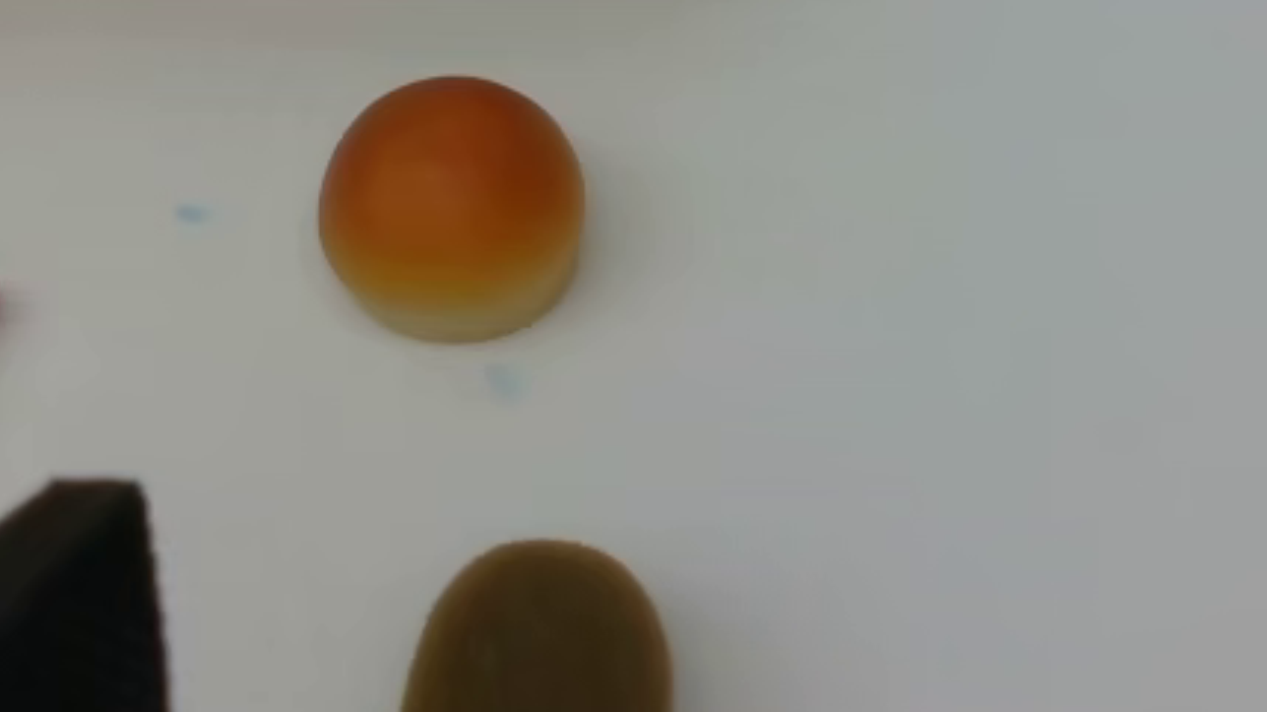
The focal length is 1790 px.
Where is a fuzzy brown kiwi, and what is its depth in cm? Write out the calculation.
Pixel: (538, 698)
Edges: (411, 670), (668, 670)
Size in the image = 668 − 411 = 257 px
Actual size ≈ 5.0 cm
Distance from the camera = focal length × actual size ÷ size in the image = 1790 × 5.0 ÷ 257 = 34.8 cm
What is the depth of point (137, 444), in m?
0.428
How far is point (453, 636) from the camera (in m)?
0.355
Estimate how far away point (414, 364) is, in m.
0.446
